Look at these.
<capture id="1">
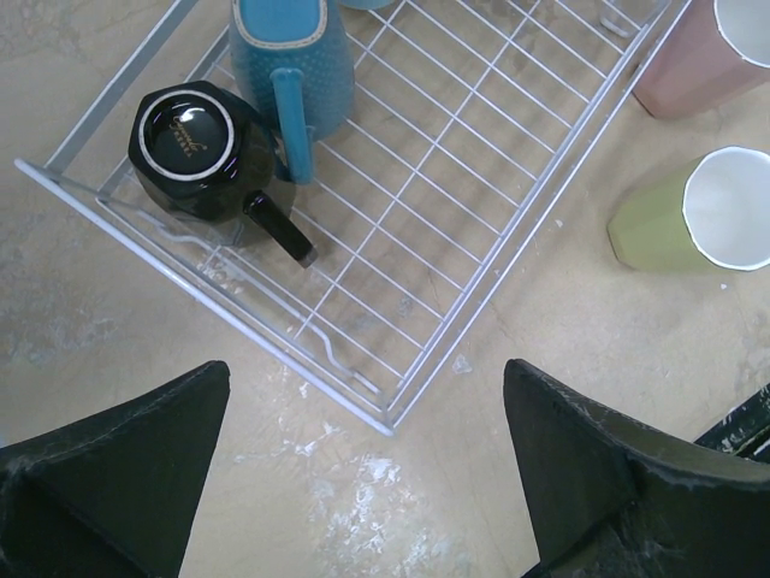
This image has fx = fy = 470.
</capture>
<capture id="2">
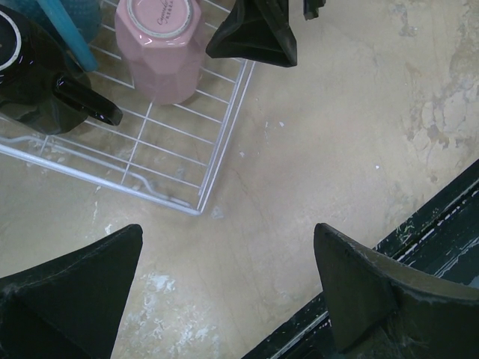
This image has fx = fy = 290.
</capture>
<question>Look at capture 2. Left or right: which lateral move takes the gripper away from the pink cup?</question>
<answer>right</answer>
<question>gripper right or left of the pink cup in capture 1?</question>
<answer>left</answer>
